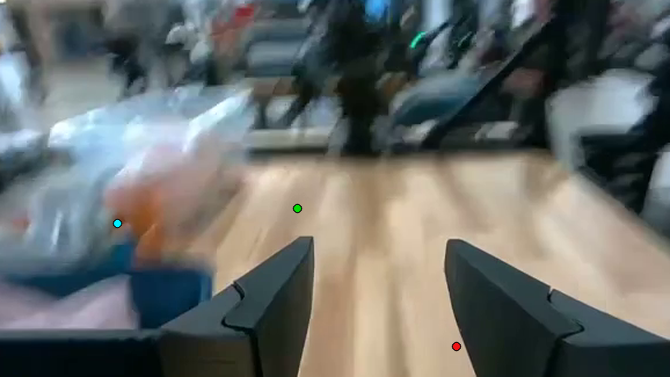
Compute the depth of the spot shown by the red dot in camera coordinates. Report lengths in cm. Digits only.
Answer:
30.7
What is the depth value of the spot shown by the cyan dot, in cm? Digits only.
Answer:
42.1
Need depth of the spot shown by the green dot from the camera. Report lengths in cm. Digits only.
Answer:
56.2
